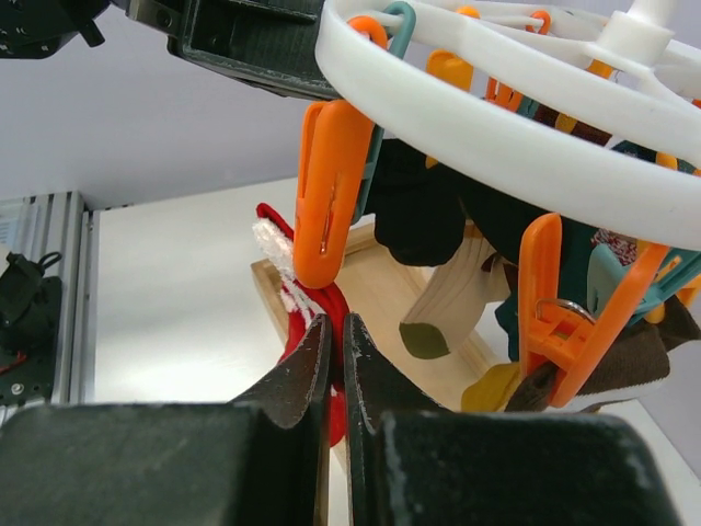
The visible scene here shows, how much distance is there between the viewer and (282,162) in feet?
2.894

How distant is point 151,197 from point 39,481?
91.1 centimetres

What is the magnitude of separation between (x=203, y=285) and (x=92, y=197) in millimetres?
334

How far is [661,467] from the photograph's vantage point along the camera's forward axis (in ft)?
1.737

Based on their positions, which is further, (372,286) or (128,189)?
(128,189)

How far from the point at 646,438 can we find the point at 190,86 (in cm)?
85.5

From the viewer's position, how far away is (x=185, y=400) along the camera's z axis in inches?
21.83

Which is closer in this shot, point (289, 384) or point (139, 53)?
point (289, 384)

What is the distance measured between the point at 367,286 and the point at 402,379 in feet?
1.942

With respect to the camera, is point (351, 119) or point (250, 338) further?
point (250, 338)

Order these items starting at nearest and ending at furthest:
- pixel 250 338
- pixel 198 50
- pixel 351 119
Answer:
pixel 351 119
pixel 198 50
pixel 250 338

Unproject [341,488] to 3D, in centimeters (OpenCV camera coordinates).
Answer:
(-1.1, 26.0, 50.0)

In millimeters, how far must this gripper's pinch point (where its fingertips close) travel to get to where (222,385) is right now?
474

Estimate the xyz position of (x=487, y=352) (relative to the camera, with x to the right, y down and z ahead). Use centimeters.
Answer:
(18.6, 11.6, 57.8)

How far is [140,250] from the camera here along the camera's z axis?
2.326 feet

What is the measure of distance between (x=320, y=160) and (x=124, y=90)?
71.5 centimetres

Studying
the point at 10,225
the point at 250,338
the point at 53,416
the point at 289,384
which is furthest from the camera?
the point at 10,225

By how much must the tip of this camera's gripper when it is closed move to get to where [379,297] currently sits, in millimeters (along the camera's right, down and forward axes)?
(49, 28, 520)

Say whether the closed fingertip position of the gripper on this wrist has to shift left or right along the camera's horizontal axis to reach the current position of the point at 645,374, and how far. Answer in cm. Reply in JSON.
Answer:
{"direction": "right", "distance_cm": 10.5}

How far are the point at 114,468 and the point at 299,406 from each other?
0.146 ft

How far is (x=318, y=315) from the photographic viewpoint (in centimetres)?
13.9

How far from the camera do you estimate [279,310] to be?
60.5cm

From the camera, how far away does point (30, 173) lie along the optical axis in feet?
2.416

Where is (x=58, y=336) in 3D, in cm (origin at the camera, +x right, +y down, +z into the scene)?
(-40.7, 9.8, 59.2)

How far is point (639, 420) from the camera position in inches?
22.31

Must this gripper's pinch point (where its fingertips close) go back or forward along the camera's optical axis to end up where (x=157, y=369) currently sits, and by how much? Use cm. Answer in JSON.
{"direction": "forward", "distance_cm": 43.1}

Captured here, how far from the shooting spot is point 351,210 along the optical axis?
0.129 meters
